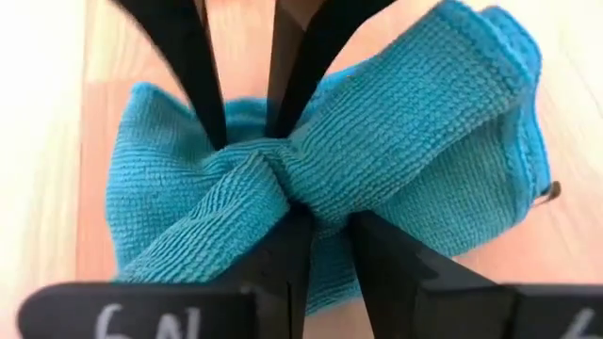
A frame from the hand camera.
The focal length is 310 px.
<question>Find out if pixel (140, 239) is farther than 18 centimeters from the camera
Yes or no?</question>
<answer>No</answer>
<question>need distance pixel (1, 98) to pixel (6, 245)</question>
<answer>6.5 centimeters</answer>
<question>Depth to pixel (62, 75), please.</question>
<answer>13.7 centimeters</answer>
